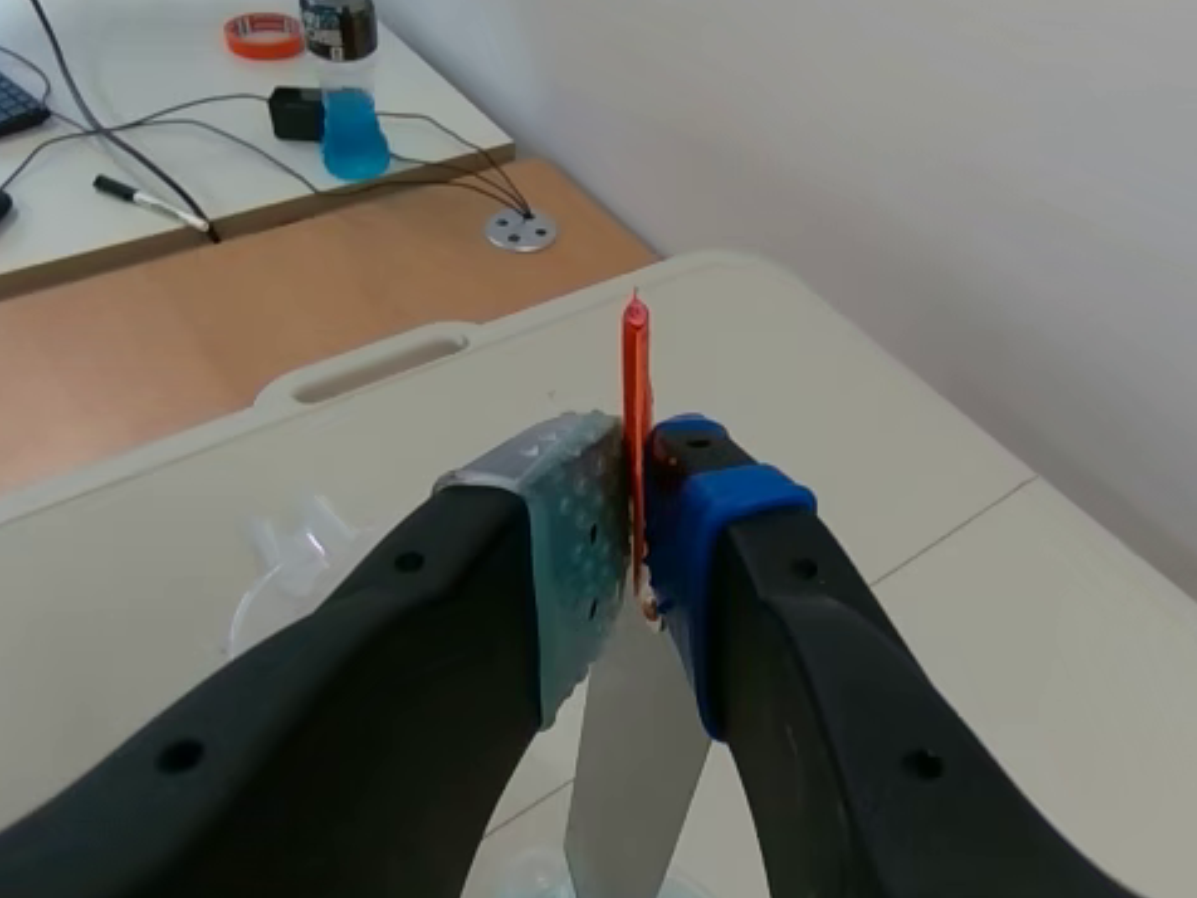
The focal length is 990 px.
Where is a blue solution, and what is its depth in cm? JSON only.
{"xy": [355, 152], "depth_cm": 104.2}
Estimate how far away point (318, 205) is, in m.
1.015
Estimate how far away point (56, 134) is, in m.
1.015
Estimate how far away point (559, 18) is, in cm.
101.2
